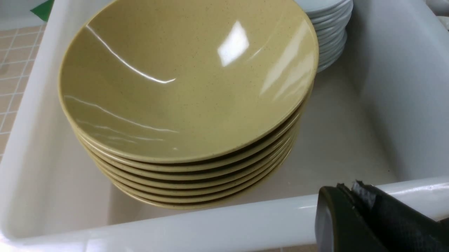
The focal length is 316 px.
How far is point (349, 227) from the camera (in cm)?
8.5
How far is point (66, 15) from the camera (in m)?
0.390
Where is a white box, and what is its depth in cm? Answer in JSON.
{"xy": [210, 227], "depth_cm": 21.4}
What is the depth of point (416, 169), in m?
0.335
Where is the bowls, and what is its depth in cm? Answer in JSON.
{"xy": [189, 91], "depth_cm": 36.0}
